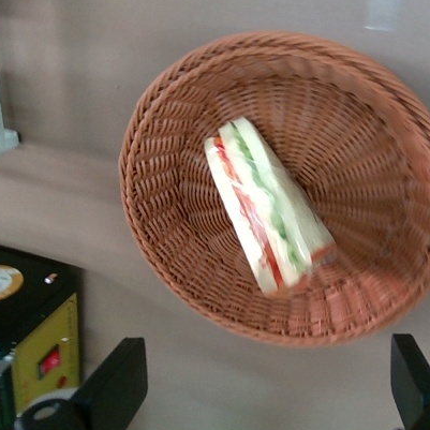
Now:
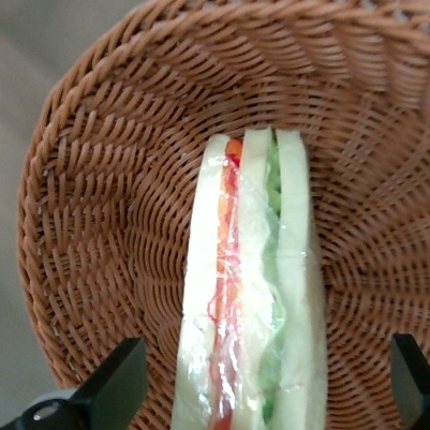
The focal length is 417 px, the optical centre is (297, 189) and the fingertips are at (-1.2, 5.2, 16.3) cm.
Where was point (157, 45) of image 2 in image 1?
[156, 112]
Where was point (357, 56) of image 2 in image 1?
[250, 67]
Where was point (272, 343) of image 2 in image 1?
[273, 209]
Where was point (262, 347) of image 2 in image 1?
[268, 212]
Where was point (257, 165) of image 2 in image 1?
[232, 142]
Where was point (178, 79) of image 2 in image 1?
[174, 123]
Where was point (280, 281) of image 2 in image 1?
[265, 185]
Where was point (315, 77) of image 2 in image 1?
[239, 85]
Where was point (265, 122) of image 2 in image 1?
[226, 120]
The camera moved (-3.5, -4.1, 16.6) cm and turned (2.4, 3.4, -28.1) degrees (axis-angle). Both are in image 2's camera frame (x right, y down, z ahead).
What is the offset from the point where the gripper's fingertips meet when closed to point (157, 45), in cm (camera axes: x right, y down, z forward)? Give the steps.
Match in image 1: (156, 112)
Lens distortion: small, but the parallax is too slight for a reliable depth
Depth ~ 18.2 cm
Right of the camera = (x - centre x) * depth / focal length = (157 - 297) * 18.2 / 417 = -6.1 cm
Down from the camera = (y - centre y) * depth / focal length = (45 - 189) * 18.2 / 417 = -6.3 cm
Offset = (right, down, depth) - fingertips = (-6.1, -6.3, 18.2) - (-1.2, 5.2, 16.3) = (-4.9, -11.5, 1.9) cm
Between the fingers? no
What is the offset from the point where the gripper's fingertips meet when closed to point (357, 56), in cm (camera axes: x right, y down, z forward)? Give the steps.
Match in image 1: (250, 67)
Lens distortion: small
Corrected for the turn = (250, 67) rotated by (-2.4, -3.4, 28.1) degrees = (285, 71)
Parallax in x = 285 - 357 = -72 px
Pixels from centre = 285 - 297 = -12 px
Depth = (focal length * move right - pixels from centre * move ahead) / parallax = (417 * (-3.5) - (-12) * 16.6) / (-72) = (-1459.5 - (-199.2)) / (-72) = -1260.3 / (-72) = 17.5 cm
Right of the camera = (x - centre x) * depth / focal length = (357 - 297) * 17.5 / 417 = 2.5 cm
Down from the camera = (y - centre y) * depth / focal length = (56 - 189) * 17.5 / 417 = -5.6 cm
Offset = (right, down, depth) - fingertips = (2.5, -5.6, 17.5) - (-1.2, 5.2, 16.3) = (3.7, -10.8, 1.2) cm
Between the fingers? no
